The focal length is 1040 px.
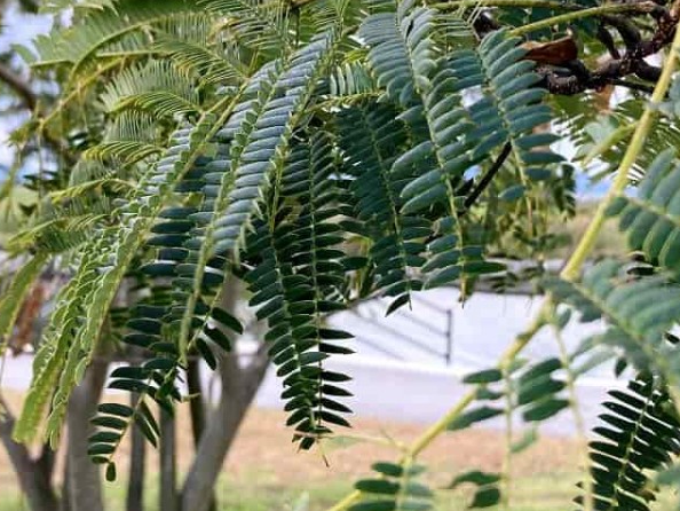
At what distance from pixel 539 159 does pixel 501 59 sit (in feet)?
0.18

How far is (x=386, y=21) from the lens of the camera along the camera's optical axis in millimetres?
418

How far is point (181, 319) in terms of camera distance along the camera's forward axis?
42cm

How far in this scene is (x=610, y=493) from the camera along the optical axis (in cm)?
40

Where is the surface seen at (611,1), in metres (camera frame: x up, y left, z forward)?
(0.14, -0.15, 0.54)

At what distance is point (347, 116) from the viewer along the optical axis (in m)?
0.44

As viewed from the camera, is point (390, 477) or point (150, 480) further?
point (150, 480)

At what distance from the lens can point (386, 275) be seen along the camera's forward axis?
414 mm

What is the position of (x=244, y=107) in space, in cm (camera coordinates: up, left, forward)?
(6, 4, 42)

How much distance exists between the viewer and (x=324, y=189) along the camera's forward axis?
45cm

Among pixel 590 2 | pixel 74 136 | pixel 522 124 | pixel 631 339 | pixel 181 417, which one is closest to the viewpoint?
pixel 631 339

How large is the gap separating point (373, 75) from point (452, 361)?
15.8ft

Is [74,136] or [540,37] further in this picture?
[74,136]

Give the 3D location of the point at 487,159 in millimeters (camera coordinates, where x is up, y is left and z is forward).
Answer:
(35, -54, 374)

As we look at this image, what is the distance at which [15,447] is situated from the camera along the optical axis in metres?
2.28

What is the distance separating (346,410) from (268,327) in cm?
5

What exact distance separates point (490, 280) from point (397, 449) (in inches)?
8.4

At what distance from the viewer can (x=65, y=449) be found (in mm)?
2451

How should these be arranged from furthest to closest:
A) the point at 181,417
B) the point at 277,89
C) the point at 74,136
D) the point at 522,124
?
the point at 181,417 > the point at 74,136 > the point at 277,89 > the point at 522,124

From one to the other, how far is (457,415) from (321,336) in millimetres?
177

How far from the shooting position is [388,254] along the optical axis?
0.41m

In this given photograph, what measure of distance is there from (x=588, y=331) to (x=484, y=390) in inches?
1.5

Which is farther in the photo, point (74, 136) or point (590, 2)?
point (74, 136)
